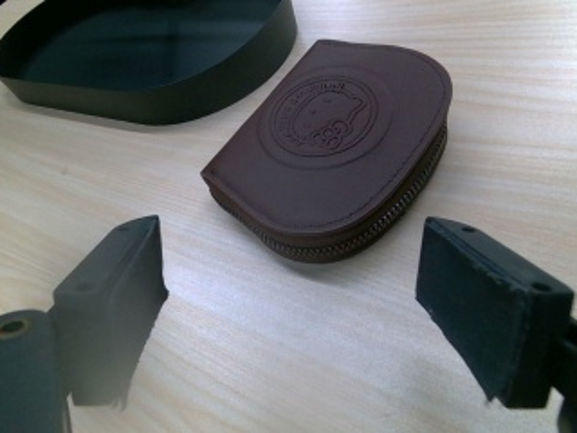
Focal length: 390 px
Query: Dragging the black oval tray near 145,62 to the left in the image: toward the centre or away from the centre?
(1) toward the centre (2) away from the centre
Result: (2) away from the centre
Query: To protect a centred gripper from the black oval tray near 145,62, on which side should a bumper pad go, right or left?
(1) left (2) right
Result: (1) left
